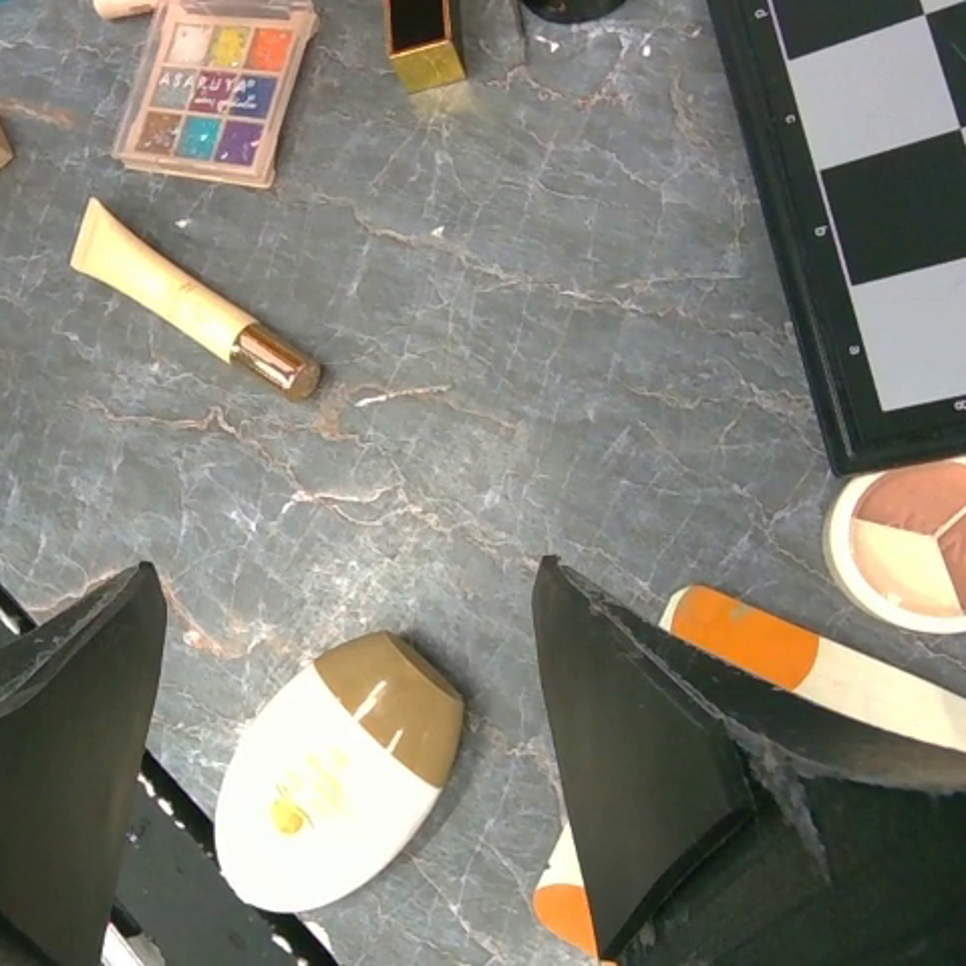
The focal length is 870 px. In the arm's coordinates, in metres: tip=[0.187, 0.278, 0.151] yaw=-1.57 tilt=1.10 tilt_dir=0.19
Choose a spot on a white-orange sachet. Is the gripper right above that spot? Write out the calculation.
White-orange sachet: at (838, 675)
Going straight down, the gripper lands at: (504, 609)
Gap right in the picture ≈ 0.094 m
Gap up in the picture ≈ -0.019 m
Picture right, in the arm's axes = (cos(yaw), sin(yaw)) = (cos(-1.57), sin(-1.57)) = (0.001, -1.000)
Picture up, in the arm's axes = (-sin(yaw), cos(yaw)) = (1.000, 0.001)
Move = gap right × picture right + gap up × picture up = 0.094 × (0.001, -1.000) + (-0.019) × (1.000, 0.001) = (-0.019, -0.094) m
New position = tip + move = (0.187, 0.278) + (-0.019, -0.094) = (0.168, 0.184) m
Distance to move = √((-0.019)² + (-0.094)²) = 0.096 m
Lined up (within 0.02 m)? 0.096 ≥ 0.02, so no
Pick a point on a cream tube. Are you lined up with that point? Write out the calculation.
Cream tube: at (182, 300)
Going straight down, the gripper lands at: (504, 609)
Gap right in the picture ≈ -0.112 m
Gap up in the picture ≈ 0.113 m
Picture right, in the arm's axes = (cos(yaw), sin(yaw)) = (cos(-1.57), sin(-1.57)) = (0.001, -1.000)
Picture up, in the arm's axes = (-sin(yaw), cos(yaw)) = (1.000, 0.001)
Move = gap right × picture right + gap up × picture up = -0.112 × (0.001, -1.000) + 0.113 × (1.000, 0.001) = (0.113, 0.112) m
New position = tip + move = (0.187, 0.278) + (0.113, 0.112) = (0.300, 0.390) m
Distance to move = √(0.113² + 0.112²) = 0.159 m
Lined up (within 0.02 m)? 0.159 ≥ 0.02, so no
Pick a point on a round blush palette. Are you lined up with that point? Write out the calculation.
Round blush palette: at (940, 542)
Going straight down, the gripper lands at: (504, 609)
Gap right in the picture ≈ 0.119 m
Gap up in the picture ≈ 0.016 m
Picture right, in the arm's axes = (cos(yaw), sin(yaw)) = (cos(-1.57), sin(-1.57)) = (0.001, -1.000)
Picture up, in the arm's axes = (-sin(yaw), cos(yaw)) = (1.000, 0.001)
Move = gap right × picture right + gap up × picture up = 0.119 × (0.001, -1.000) + 0.016 × (1.000, 0.001) = (0.016, -0.119) m
New position = tip + move = (0.187, 0.278) + (0.016, -0.119) = (0.203, 0.159) m
Distance to move = √(0.016² + (-0.119)²) = 0.120 m
Lined up (within 0.02 m)? 0.120 ≥ 0.02, so no
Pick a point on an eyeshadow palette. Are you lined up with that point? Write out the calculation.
Eyeshadow palette: at (214, 91)
Going straight down, the gripper lands at: (504, 609)
Gap right in the picture ≈ -0.104 m
Gap up in the picture ≈ 0.199 m
Picture right, in the arm's axes = (cos(yaw), sin(yaw)) = (cos(-1.57), sin(-1.57)) = (0.001, -1.000)
Picture up, in the arm's axes = (-sin(yaw), cos(yaw)) = (1.000, 0.001)
Move = gap right × picture right + gap up × picture up = -0.104 × (0.001, -1.000) + 0.199 × (1.000, 0.001) = (0.199, 0.104) m
New position = tip + move = (0.187, 0.278) + (0.199, 0.104) = (0.386, 0.382) m
Distance to move = √(0.199² + 0.104²) = 0.225 m
Lined up (within 0.02 m)? 0.225 ≥ 0.02, so no
